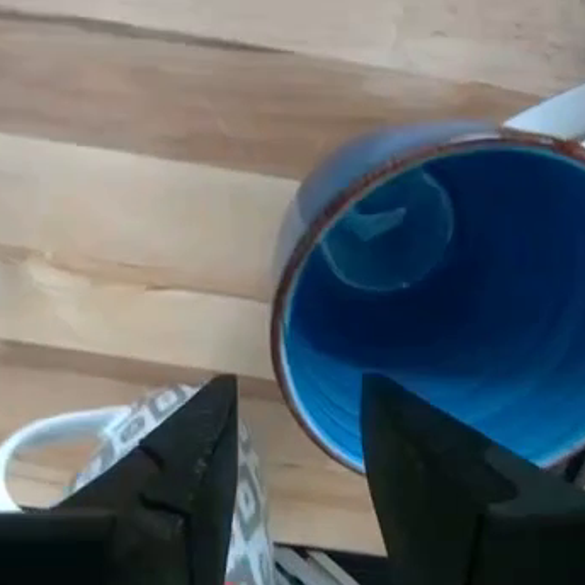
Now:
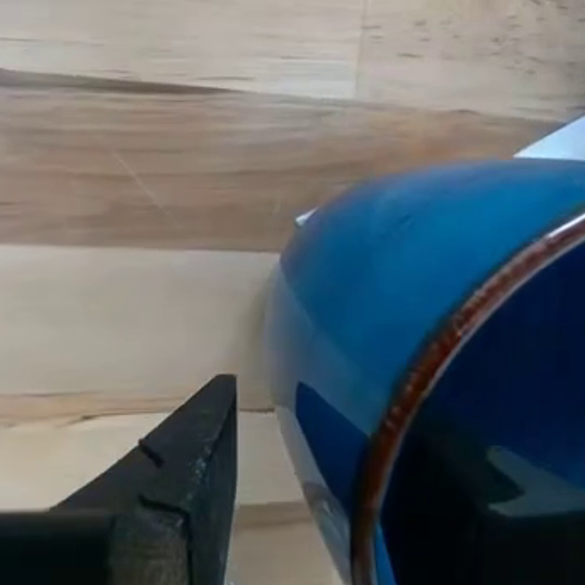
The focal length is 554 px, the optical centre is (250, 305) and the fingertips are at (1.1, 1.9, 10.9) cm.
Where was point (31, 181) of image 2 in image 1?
[138, 107]
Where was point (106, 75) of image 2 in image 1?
[205, 34]
